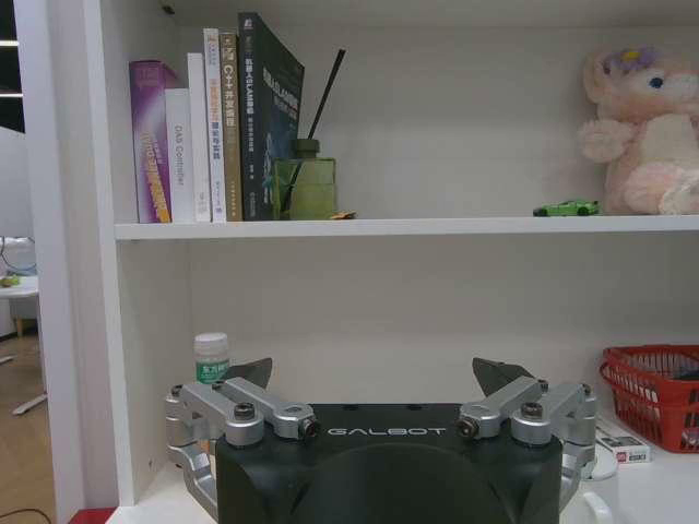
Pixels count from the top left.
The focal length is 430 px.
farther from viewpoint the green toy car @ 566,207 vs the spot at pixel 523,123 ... spot at pixel 523,123
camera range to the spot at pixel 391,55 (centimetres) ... 71.0
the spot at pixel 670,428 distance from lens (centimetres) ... 61.5
